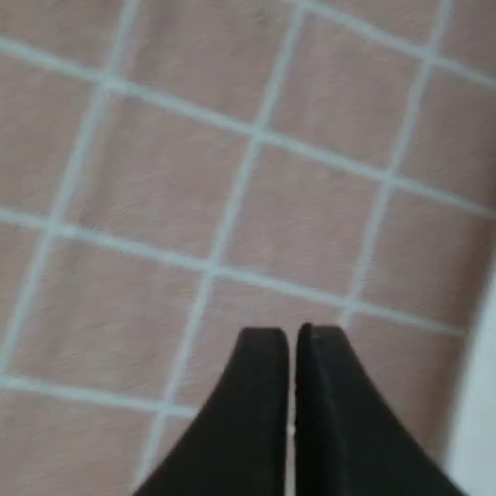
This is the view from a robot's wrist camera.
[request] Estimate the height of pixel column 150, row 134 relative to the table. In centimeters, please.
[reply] ~0.0 centimetres.
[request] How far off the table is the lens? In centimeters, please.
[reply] ~22.5 centimetres.
